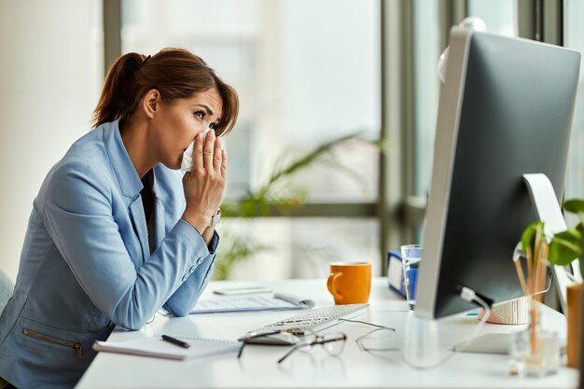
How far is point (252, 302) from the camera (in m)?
3.13
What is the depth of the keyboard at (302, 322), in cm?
279.9
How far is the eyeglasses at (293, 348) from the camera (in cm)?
263.5
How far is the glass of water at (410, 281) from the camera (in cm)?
302.3
